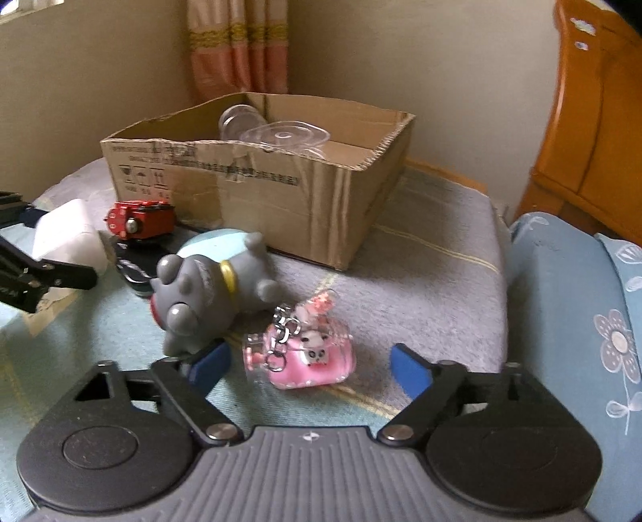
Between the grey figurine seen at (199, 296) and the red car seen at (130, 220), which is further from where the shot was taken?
The red car
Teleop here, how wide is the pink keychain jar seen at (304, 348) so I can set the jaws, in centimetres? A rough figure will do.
5 cm
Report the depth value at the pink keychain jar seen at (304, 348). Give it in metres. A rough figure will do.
0.13 m
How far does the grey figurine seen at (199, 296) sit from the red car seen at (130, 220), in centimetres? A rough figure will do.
10 cm
